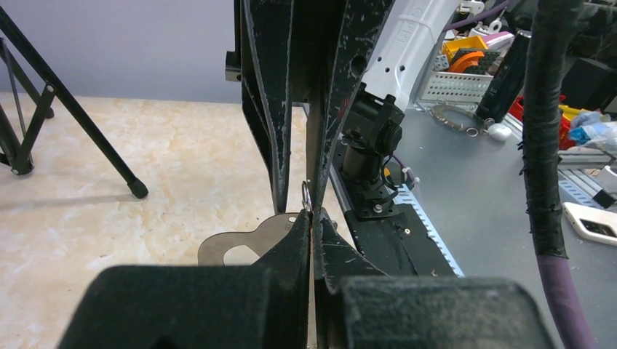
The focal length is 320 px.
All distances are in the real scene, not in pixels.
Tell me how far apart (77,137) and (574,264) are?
2.594 feet

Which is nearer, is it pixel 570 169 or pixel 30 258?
pixel 30 258

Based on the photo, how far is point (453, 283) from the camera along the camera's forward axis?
0.034m

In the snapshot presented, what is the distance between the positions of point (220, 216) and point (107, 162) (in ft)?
0.663

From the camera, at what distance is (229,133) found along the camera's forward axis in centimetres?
58.1

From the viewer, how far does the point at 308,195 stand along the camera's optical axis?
166 mm

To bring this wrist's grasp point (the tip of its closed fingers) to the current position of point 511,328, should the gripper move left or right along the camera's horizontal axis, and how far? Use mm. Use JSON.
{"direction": "right", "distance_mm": 20}

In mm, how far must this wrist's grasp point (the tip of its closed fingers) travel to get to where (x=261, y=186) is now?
345

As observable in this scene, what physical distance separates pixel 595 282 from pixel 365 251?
335mm

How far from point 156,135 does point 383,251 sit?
419mm

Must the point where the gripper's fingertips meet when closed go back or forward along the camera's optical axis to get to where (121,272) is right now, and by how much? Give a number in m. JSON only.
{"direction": "back", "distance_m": 0.115}

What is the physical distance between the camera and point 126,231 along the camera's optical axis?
0.382m

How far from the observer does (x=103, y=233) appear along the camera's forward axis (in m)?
0.374

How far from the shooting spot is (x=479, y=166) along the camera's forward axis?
24.94 inches

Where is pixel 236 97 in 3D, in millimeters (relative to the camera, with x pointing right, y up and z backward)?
(-177, 176, -718)

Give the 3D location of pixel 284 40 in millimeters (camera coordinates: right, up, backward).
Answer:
(-12, 56, -131)

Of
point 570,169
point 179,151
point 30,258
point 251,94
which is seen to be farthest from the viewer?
point 570,169

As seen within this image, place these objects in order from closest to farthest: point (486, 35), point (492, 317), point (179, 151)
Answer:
1. point (492, 317)
2. point (179, 151)
3. point (486, 35)

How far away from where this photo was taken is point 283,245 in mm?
99

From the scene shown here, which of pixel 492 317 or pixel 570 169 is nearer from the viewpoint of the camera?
pixel 492 317

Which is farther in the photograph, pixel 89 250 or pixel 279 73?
pixel 89 250

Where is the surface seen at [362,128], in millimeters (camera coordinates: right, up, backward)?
(68, 64, -435)

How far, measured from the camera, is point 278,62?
0.444ft

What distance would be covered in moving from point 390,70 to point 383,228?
219 millimetres

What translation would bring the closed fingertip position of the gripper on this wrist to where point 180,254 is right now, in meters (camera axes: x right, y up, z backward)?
(-0.158, -0.076, -0.220)

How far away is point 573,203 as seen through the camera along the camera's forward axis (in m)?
0.564

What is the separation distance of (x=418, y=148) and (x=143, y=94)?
1.948 ft
